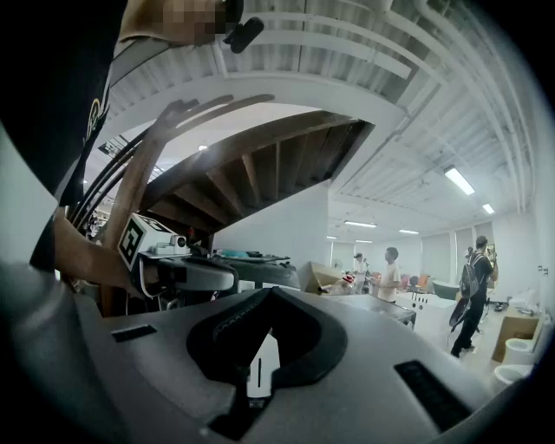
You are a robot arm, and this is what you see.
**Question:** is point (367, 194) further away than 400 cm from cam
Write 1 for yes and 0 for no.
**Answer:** 0

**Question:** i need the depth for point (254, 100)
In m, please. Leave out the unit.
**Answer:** 0.832

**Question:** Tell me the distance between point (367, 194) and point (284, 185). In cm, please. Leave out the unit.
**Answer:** 214.1

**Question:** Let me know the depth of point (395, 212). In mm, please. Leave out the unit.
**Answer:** 3105

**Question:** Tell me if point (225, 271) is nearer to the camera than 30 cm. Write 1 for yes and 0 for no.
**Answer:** 1

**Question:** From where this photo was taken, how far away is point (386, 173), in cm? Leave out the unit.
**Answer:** 180.2

